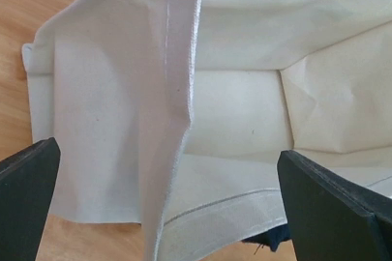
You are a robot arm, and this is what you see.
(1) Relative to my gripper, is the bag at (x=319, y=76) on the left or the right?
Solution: Right
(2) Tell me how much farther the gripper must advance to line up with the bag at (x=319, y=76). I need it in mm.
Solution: Roughly 240 mm
